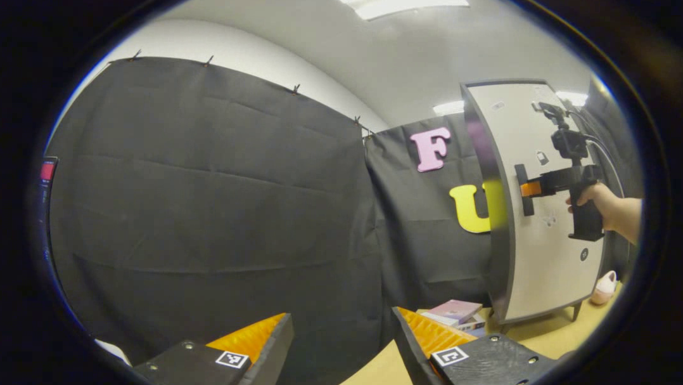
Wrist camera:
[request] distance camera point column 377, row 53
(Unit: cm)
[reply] about 191.2 cm
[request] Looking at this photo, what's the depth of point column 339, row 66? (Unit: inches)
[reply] about 86.2 in
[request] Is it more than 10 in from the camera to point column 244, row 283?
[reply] yes
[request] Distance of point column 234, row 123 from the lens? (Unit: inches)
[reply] about 29.6 in
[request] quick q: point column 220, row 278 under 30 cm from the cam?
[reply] no
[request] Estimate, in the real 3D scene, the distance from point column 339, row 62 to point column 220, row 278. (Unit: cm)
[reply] about 275.5 cm
